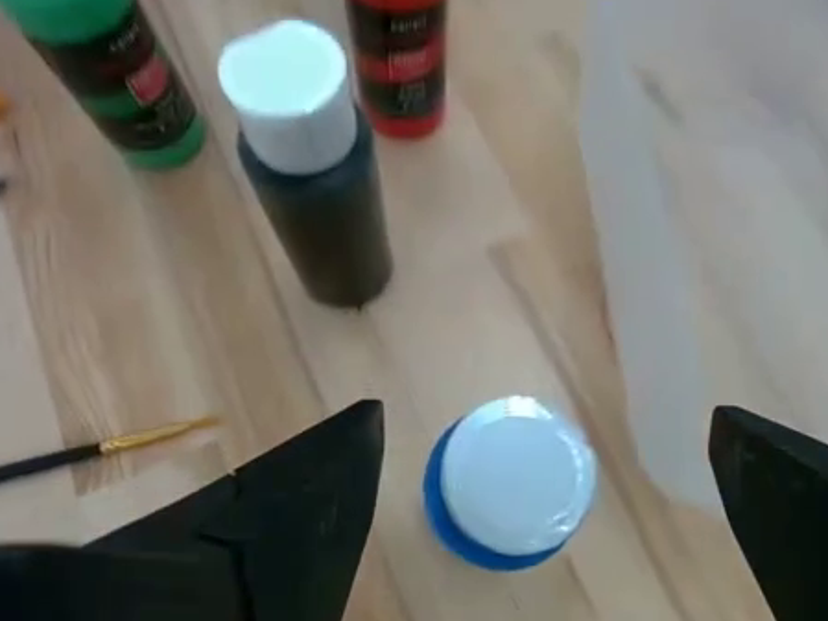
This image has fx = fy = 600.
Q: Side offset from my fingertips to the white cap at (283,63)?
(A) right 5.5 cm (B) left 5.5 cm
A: (B)
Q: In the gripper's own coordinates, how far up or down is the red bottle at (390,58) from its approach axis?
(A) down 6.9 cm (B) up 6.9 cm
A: (B)
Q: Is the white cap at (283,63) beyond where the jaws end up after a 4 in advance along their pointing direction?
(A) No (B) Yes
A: (A)
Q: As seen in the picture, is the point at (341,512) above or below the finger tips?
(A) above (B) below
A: (B)
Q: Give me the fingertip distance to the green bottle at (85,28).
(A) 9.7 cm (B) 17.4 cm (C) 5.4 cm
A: (B)
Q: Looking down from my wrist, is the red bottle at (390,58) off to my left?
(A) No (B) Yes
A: (B)
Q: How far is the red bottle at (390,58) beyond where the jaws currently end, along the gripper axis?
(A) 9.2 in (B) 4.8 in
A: (B)
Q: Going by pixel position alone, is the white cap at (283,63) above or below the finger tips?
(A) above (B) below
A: (A)
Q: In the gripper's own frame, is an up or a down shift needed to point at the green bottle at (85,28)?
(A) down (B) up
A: (B)
